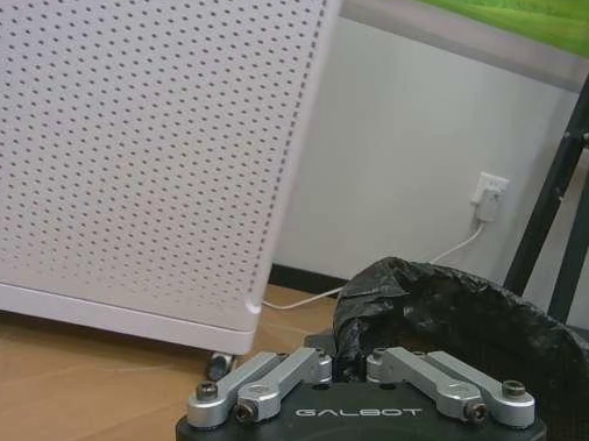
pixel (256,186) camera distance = 67.6 cm
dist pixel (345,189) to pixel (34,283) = 72.8 cm
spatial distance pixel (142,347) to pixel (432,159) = 81.2 cm
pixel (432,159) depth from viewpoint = 116.6 cm
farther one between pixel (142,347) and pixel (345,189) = Pixel (345,189)
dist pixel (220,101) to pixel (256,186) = 12.8 cm
